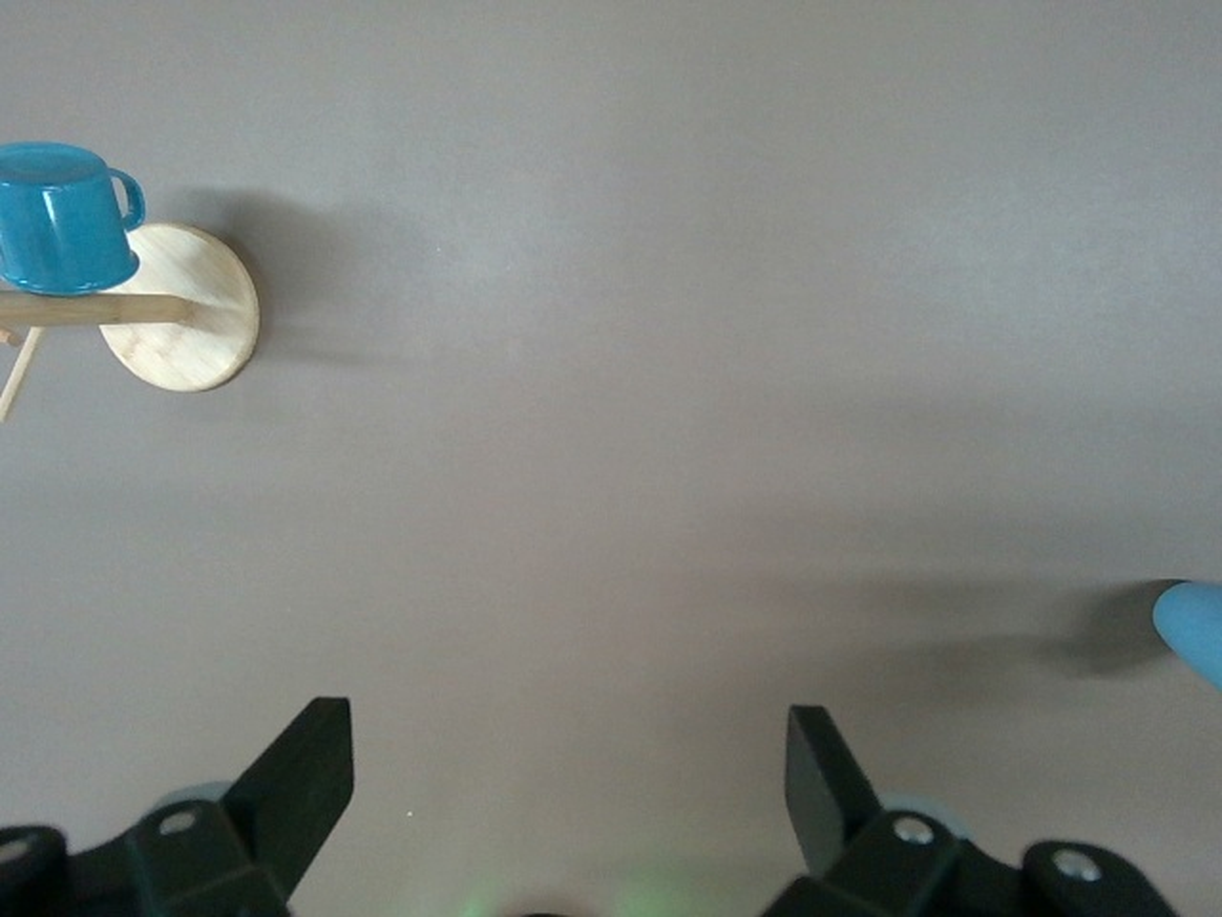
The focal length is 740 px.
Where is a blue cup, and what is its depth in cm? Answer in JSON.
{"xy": [65, 228], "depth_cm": 44.1}
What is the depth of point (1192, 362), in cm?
55.4
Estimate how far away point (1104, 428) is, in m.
0.569
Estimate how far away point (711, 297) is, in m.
0.567
